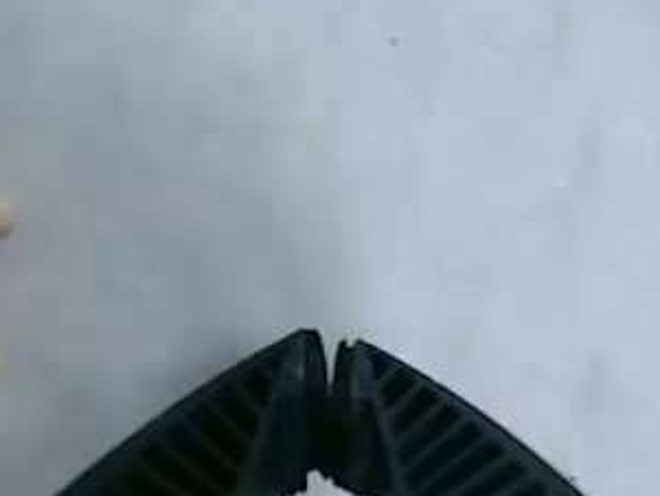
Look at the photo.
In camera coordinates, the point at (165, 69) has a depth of 13.2 cm.
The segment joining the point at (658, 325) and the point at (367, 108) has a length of 5.4 cm.
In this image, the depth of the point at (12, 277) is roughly 13.3 cm.
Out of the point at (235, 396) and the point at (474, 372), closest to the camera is the point at (235, 396).
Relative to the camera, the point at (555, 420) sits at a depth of 14.3 cm.
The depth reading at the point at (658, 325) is 14.4 cm.
